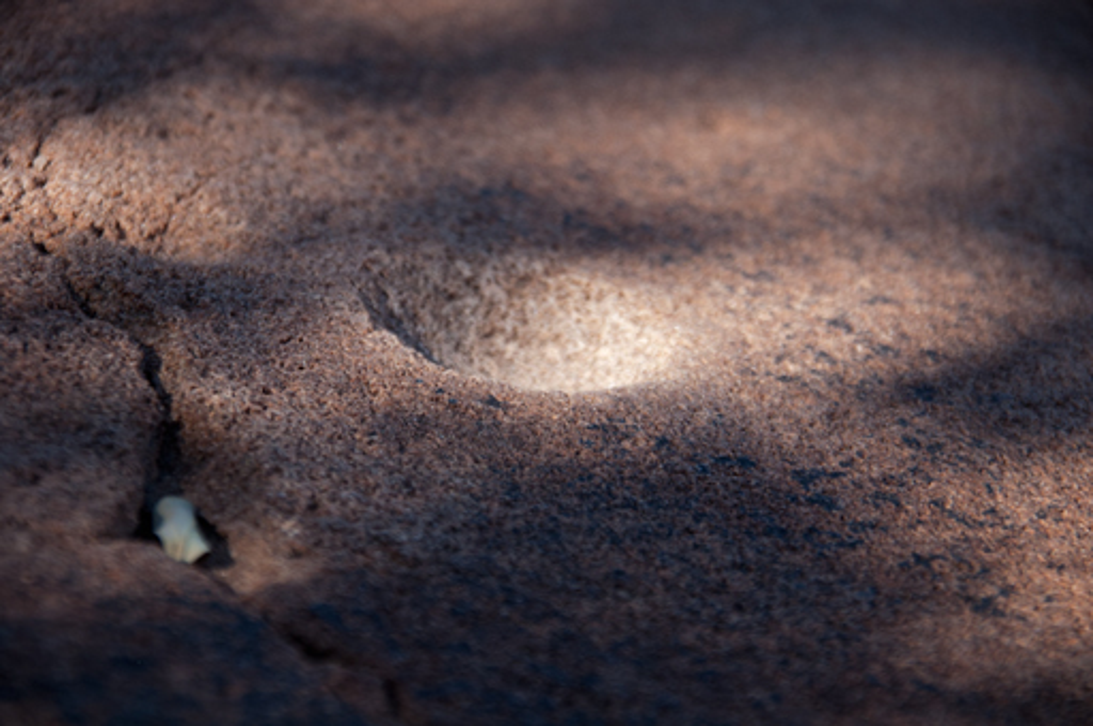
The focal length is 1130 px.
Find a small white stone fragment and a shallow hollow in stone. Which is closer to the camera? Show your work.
Small white stone fragment: pixel (180, 530), depth ~ 17.2 cm
Shallow hollow in stone: pixel (526, 321), depth ~ 23.7 cm
Comparison: 17.2 < 23.7
Closer: small white stone fragment
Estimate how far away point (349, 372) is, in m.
0.201
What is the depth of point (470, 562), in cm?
17.4
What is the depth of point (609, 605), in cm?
17.1
